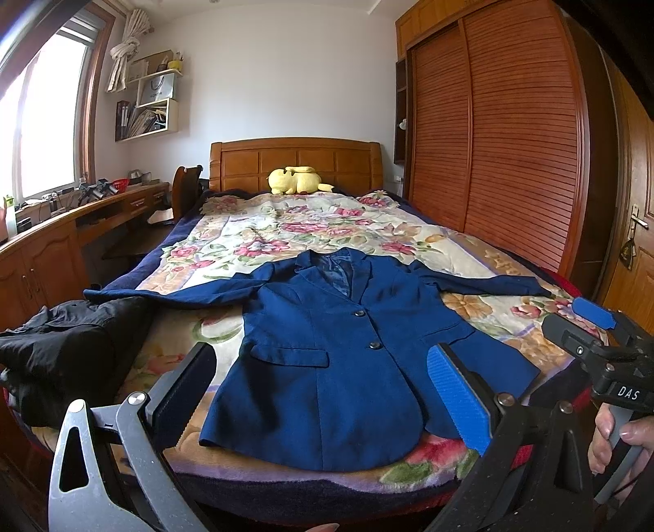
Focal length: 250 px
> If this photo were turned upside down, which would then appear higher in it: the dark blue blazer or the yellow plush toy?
The dark blue blazer.
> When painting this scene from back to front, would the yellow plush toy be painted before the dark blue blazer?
Yes.
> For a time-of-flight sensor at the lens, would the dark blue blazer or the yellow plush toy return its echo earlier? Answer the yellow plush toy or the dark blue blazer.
The dark blue blazer.
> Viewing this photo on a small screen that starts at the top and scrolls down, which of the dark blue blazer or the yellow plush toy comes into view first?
The yellow plush toy.
